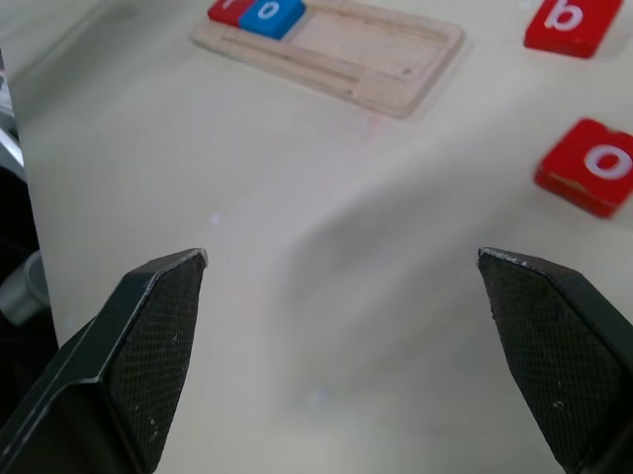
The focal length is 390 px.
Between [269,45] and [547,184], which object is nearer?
[547,184]

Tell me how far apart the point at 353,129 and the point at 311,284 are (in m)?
0.078

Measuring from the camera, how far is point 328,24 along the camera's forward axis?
0.220m

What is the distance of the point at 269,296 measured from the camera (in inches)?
6.42

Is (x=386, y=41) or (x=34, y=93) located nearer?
(x=386, y=41)

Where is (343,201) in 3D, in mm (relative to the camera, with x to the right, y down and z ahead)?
(14, -15, 172)

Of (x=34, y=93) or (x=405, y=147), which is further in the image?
(x=34, y=93)

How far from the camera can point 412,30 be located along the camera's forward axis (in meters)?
0.197

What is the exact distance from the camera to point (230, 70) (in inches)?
9.32

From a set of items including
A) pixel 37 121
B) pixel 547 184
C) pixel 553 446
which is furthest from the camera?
pixel 37 121

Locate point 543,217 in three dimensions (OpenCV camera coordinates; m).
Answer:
(0.084, -0.007, 0.139)

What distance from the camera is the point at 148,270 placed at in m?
0.077

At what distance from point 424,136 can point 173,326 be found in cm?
13.6

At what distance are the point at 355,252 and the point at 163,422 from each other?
10.2 centimetres

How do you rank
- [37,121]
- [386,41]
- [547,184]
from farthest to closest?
[37,121]
[386,41]
[547,184]

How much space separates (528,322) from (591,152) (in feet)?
0.314

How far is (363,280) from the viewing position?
0.153m

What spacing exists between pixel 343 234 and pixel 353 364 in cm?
5.3

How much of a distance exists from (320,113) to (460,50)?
0.237 ft

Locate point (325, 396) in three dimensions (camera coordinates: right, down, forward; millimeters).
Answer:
(5, 57, 139)

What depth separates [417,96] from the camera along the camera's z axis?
18.1cm

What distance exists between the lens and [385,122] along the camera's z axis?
0.181m

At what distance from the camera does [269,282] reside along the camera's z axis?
0.166 m
